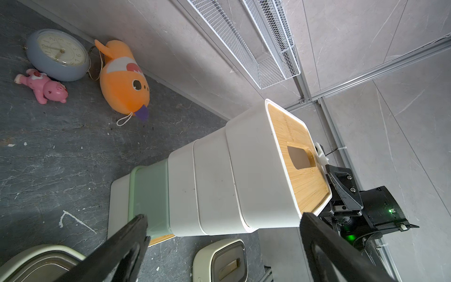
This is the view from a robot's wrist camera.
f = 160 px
Measured sideways from the fingers, the position of the pink toy at x=49, y=88 is 31.9 cm left.
Distance from the fingertips to the clock at x=57, y=54: 42.1 cm.
Measured against the claw, the orange fish toy at x=124, y=85 lies left.
Along where the gripper points, the separation between its tips and the orange fish toy at x=124, y=85 is 28.7 cm.
The pink toy at x=49, y=88 appears at a camera distance of 28.6 cm.
